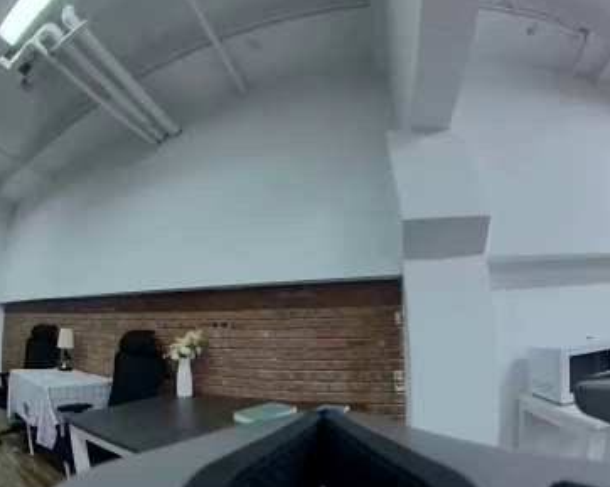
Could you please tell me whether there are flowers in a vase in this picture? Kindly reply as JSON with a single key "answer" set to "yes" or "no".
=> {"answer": "yes"}
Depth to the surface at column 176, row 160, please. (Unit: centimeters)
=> about 194cm
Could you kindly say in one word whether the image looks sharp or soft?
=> Soft
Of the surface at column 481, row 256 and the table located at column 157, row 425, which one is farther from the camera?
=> the surface at column 481, row 256
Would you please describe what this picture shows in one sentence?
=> The picture shows a high-ceilinged room with white upper walls and brick below, furnished with a dark-topped table, a cloth-covered table, black chairs, a lamp, a vase of flowers and a white microwave-like appliance on a white stand.
